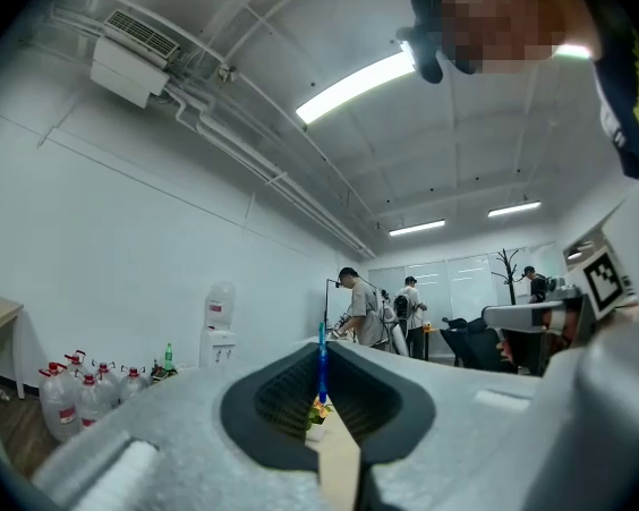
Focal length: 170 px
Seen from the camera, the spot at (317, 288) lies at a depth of 331 centimeters.
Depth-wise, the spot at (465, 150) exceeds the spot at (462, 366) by 92 centimeters.
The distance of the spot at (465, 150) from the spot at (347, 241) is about 308 centimeters.
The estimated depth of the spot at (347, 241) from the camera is 387 centimeters.
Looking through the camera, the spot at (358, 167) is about 293 centimeters away.
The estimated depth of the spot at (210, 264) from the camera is 172 centimeters.
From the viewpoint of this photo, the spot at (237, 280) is 197 centimeters away.
